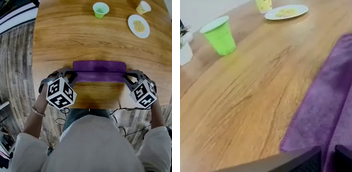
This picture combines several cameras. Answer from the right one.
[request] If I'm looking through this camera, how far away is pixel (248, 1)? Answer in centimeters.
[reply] 84 cm
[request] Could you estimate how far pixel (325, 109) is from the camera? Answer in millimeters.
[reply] 144 mm
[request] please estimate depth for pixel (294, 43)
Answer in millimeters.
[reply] 270 mm
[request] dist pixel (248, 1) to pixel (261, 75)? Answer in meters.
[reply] 0.84 m
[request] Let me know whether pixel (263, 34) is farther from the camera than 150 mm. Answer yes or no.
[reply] yes
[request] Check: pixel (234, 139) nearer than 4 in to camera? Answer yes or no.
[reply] no
